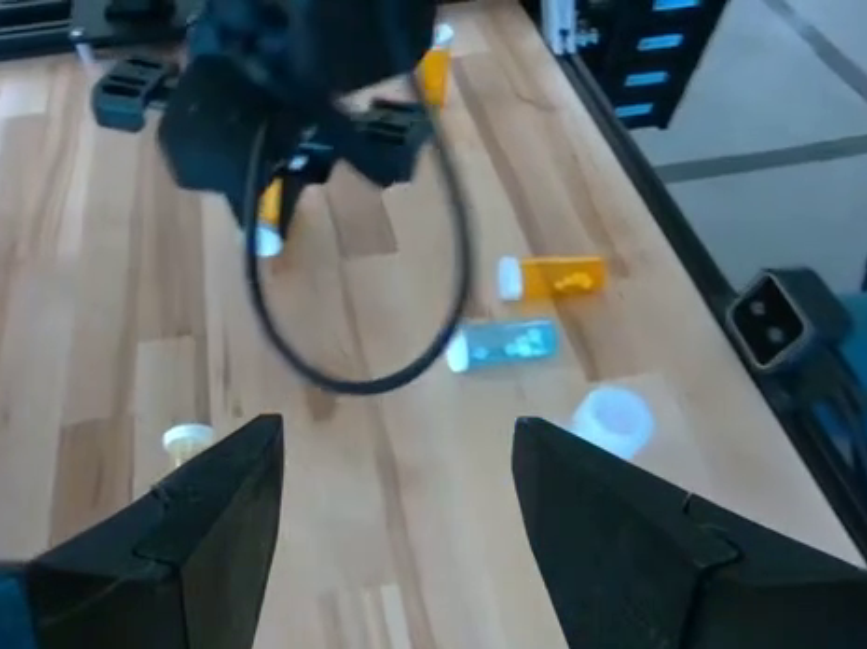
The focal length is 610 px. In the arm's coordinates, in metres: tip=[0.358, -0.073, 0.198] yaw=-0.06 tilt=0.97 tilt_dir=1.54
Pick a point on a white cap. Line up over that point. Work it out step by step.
White cap: at (614, 422)
Going straight down, the gripper lands at: (398, 643)
Error right in the picture: about 0.099 m
Error up in the picture: about 0.079 m
Picture right, in the arm's axes = (cos(yaw), sin(yaw)) = (cos(-0.06), sin(-0.06)) = (0.998, -0.060)
Picture up, in the arm's axes = (-sin(yaw), cos(yaw)) = (0.060, 0.998)
Move = error right * picture right + error up * picture up = 0.099 * (0.998, -0.060) + 0.079 * (0.060, 0.998) = (0.104, 0.073) m
New position = tip + move = (0.358, -0.073) + (0.104, 0.073) = (0.462, 0.000) m
Distance to move = sqrt(0.104^2 + 0.073^2) = 0.127 m
Lined up before the move (within 0.02 m)? 0.127 >= 0.02, so no
